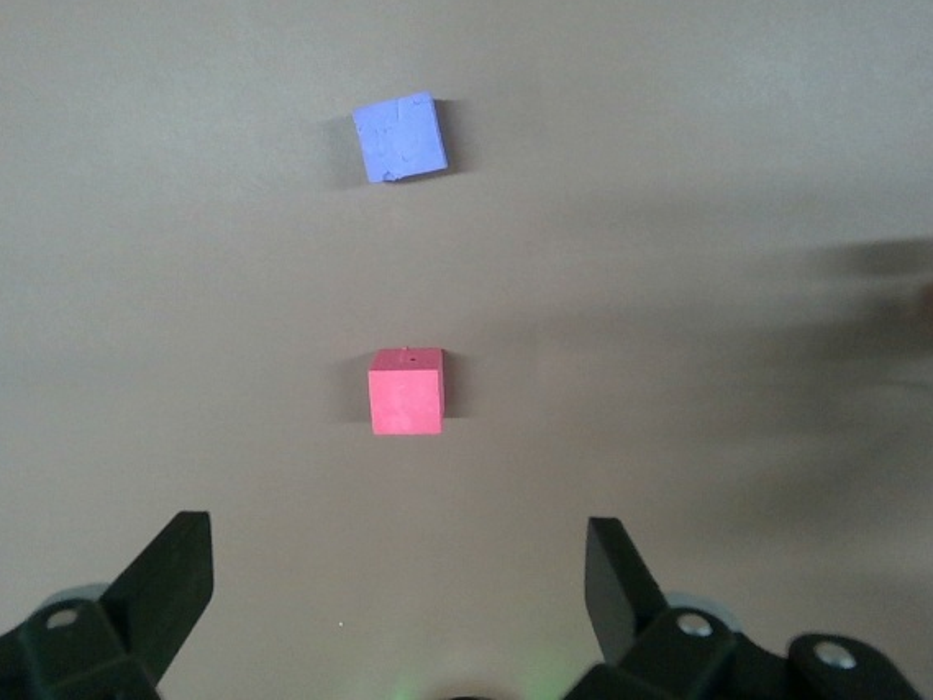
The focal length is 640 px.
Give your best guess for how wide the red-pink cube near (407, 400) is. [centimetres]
6.3 centimetres
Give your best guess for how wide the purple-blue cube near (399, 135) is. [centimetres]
6.3 centimetres
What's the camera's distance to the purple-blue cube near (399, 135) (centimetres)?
49.3 centimetres
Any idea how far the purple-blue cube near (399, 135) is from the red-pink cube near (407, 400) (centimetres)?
22.0 centimetres
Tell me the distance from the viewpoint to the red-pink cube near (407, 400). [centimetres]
54.6 centimetres
